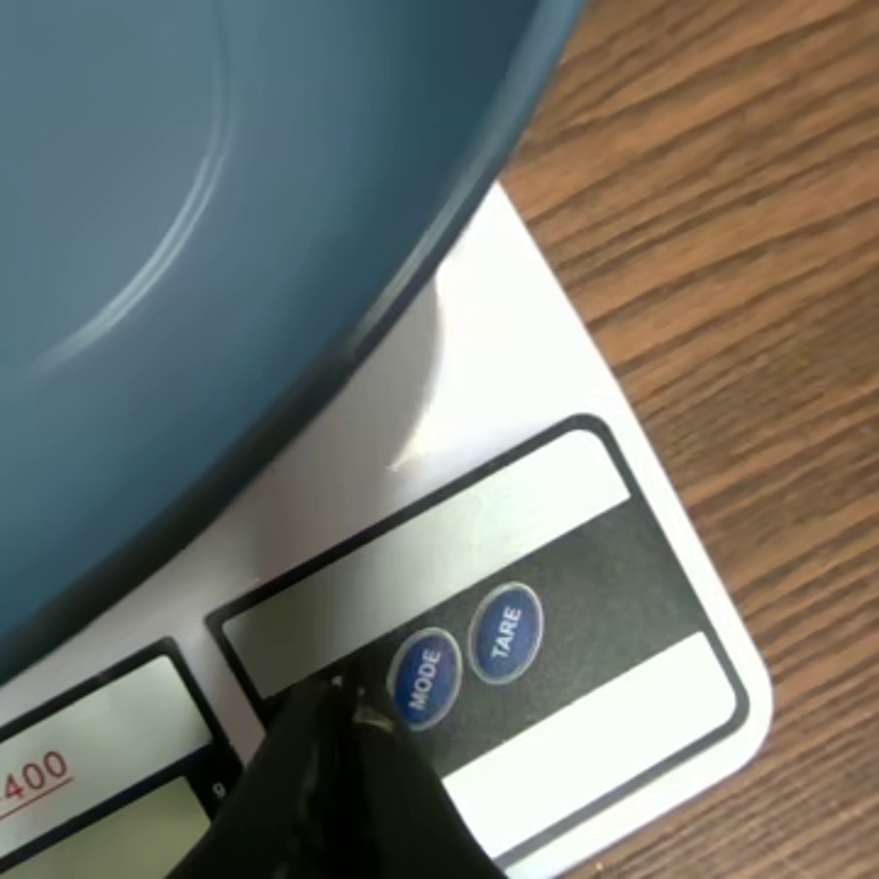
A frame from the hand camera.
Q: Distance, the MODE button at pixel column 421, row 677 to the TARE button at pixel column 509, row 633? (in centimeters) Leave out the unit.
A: 1.5
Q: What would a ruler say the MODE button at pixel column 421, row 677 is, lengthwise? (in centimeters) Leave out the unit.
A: 1.5
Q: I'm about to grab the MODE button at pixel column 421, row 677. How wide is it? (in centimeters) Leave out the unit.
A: 1.1
